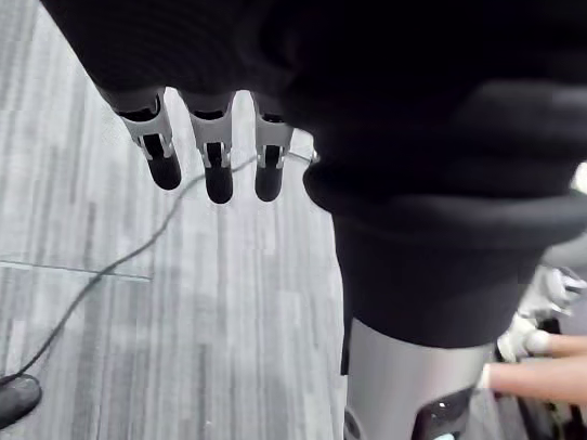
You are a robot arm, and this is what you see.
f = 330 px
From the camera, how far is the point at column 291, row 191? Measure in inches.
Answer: Approx. 38.5 inches.
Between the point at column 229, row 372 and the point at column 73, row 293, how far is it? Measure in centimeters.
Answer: Approx. 35.6 centimeters.
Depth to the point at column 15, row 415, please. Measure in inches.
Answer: Approx. 18.7 inches.
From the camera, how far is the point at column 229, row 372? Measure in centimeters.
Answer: Approx. 70.4 centimeters.
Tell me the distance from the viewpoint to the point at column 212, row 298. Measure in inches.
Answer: Approx. 28.8 inches.
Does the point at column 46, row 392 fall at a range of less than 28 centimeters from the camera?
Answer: No.
